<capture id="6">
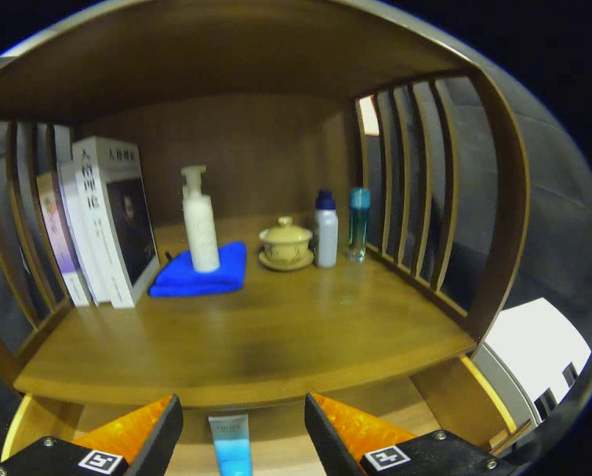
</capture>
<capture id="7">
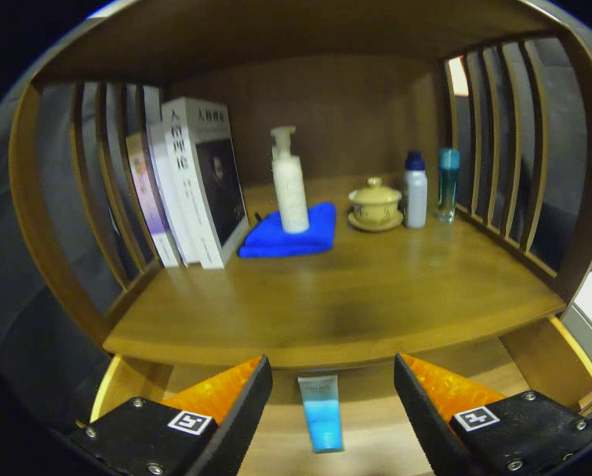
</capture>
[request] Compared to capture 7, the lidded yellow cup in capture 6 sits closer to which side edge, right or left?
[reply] Left
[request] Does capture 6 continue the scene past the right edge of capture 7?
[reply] Yes
